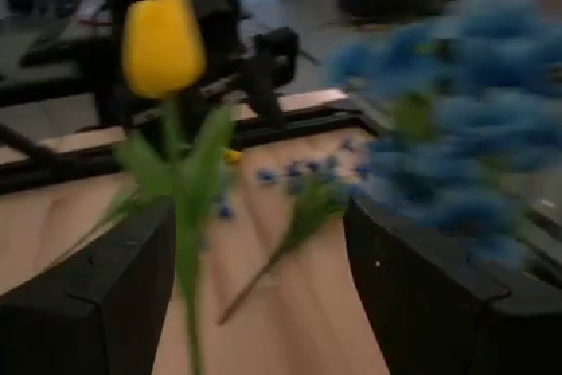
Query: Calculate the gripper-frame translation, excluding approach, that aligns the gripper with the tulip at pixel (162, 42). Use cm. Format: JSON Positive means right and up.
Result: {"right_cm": -4.2, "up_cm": 2.4}
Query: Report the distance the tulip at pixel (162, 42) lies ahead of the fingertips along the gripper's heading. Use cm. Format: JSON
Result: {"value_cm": 12.3}
